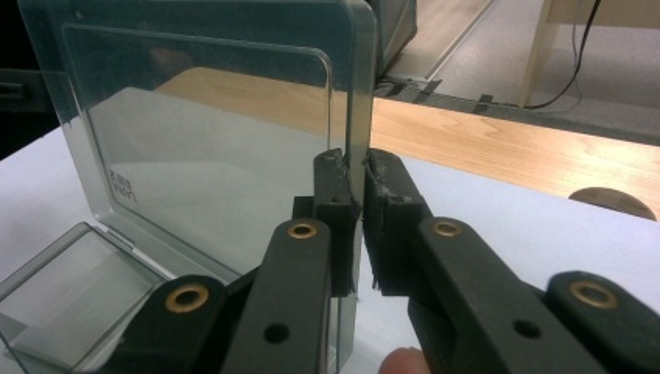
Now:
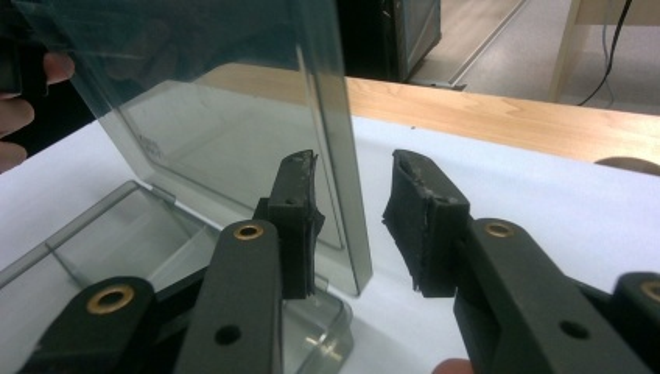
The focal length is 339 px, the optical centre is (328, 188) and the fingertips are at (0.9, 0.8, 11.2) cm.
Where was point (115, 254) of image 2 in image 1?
[66, 312]
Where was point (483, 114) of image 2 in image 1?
[461, 135]
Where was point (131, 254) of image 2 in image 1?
[82, 312]
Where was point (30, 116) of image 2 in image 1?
out of view
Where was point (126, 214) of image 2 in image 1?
[78, 262]
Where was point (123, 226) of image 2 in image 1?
[75, 277]
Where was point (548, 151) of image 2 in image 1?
[526, 181]
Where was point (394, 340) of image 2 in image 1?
out of view
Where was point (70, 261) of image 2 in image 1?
[16, 319]
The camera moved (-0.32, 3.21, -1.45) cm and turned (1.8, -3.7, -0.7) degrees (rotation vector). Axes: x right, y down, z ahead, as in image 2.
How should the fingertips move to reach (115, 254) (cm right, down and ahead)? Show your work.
Match in image 1: (66, 312)
Lens distortion: small
Without the rotation = (66, 312) rotated by (-1.8, 3.7, 0.7) degrees = (95, 315)
Disparity in y = 315 − 254 = 61 px
Pixels from centre = 315 − 188 = 127 px
Depth = (focal length × move down − pixels from centre × move ahead) / disparity = (339 × 3.21 − 127 × (-1.45)) / 61 = (1088.19 − (-184.15)) / 61 = 1272.34 / 61 = 20.9 cm
Right of the camera = (x − centre x) × depth / focal length = (115 − 328) × 20.9 / 339 = -13.1 cm
Down from the camera = (y − centre y) × depth / focal length = (254 − 188) × 20.9 / 339 = 4.1 cm
From the fingertips = (right, down, depth) − fingertips = (-13.1, 4.1, 20.9) − (0.9, 0.8, 11.2) = (-14.0, 3.3, 9.7) cm
Would closing now pinch that exact spot? no
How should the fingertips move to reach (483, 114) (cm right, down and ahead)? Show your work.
Match in image 1: (461, 135)
Lens distortion: small
Without the rotation = (461, 135) rotated by (-1.8, 3.7, 0.7) degrees = (487, 146)
Disparity in y = 146 − 114 = 32 px
Pixels from centre = 146 − 188 = -42 px
Depth = (focal length × move down − pixels from centre × move ahead) / disparity = (339 × 3.21 − (-42) × (-1.45)) / 32 = (1088.19 − 60.9) / 32 = 1027.29 / 32 = 32.1 cm
Right of the camera = (x − centre x) × depth / focal length = (483 − 328) × 32.1 / 339 = 14.7 cm
Down from the camera = (y − centre y) × depth / focal length = (114 − 188) × 32.1 / 339 = -7.0 cm
From the fingertips = (right, down, depth) − fingertips = (14.7, -7.0, 32.1) − (0.9, 0.8, 11.2) = (13.8, -7.8, 20.9) cm
Would closing now pinch that exact spot? no
